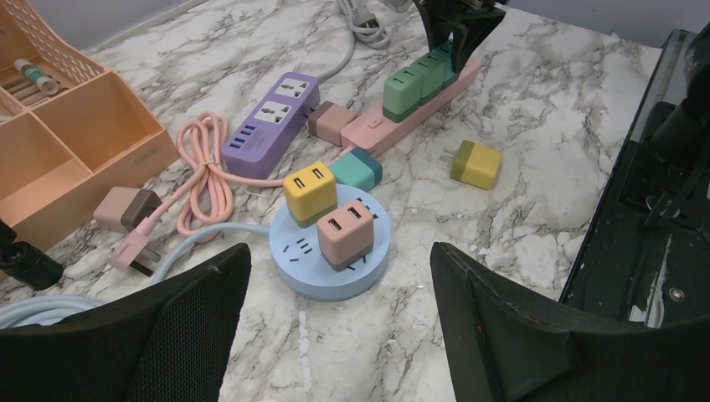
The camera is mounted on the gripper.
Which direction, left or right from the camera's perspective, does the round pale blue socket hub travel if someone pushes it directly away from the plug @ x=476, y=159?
Left

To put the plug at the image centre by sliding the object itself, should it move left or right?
Left

